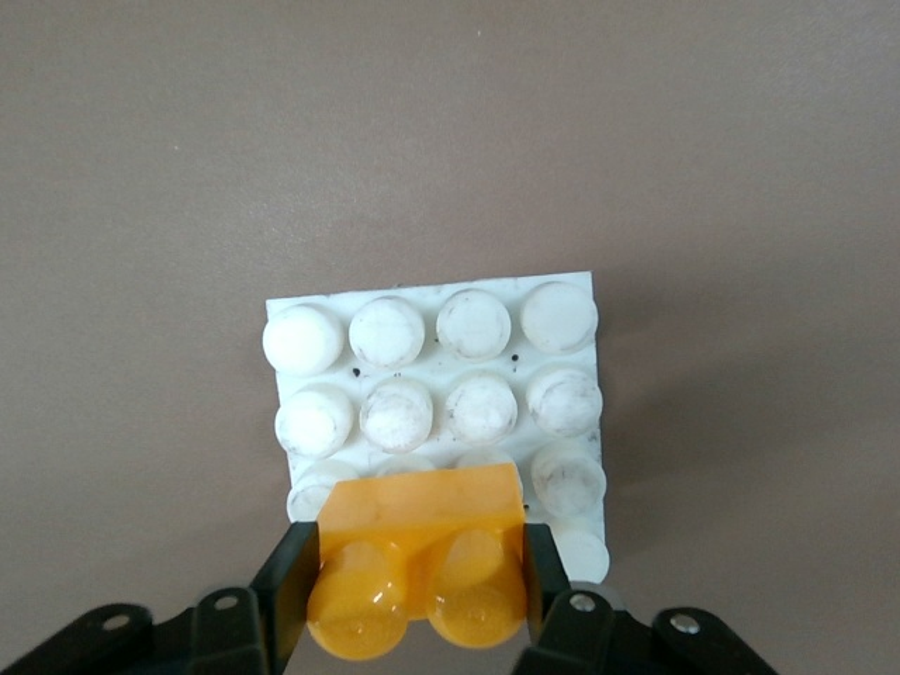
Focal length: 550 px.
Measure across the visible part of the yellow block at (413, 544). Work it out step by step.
Physical size ≈ 4.5 cm
Opposite edges: (407, 475), (420, 617)
Apparent size = sqrt((420 - 407)^2 + (617 - 475)^2) = 143 px
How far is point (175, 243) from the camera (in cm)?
21.4
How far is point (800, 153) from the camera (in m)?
0.209
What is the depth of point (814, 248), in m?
0.215
